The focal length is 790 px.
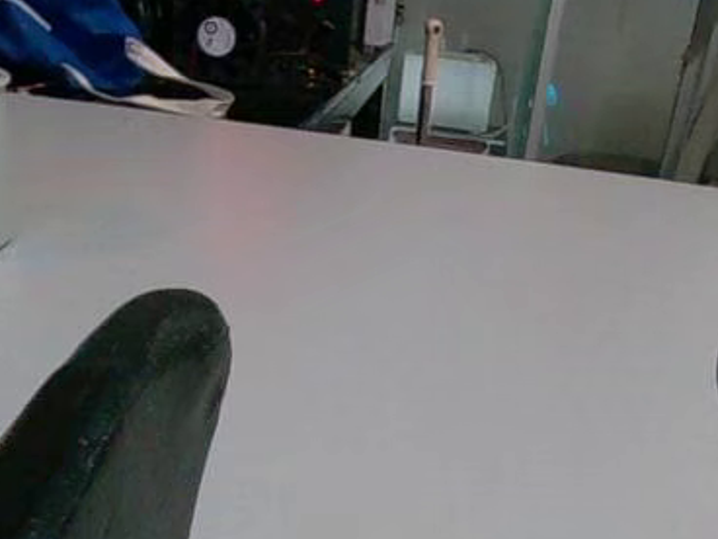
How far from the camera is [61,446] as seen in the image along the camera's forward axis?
6.6cm

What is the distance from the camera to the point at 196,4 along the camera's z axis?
992 millimetres

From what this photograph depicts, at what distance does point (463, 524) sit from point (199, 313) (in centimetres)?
14.8

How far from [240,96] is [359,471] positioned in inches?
30.53

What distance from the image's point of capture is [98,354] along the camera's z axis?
7.8 centimetres

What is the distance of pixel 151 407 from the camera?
3.03 inches

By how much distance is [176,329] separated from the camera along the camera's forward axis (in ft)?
0.284

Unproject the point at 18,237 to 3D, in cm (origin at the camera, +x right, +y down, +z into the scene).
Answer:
(-16.1, -1.5, 38.9)

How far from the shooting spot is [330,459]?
242 millimetres

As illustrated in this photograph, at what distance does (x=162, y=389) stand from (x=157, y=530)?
0.048ft

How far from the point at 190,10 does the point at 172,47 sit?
5.0cm

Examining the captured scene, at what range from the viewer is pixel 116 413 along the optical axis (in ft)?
0.232

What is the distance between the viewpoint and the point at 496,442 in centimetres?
25.8

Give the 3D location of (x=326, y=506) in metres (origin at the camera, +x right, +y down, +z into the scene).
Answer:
(-0.009, 0.066, 0.221)

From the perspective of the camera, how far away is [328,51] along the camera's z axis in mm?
1194

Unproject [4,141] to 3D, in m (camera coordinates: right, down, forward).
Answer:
(-0.161, -0.058, 0.374)

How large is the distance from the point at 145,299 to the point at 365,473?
0.157m

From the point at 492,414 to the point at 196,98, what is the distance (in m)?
0.659
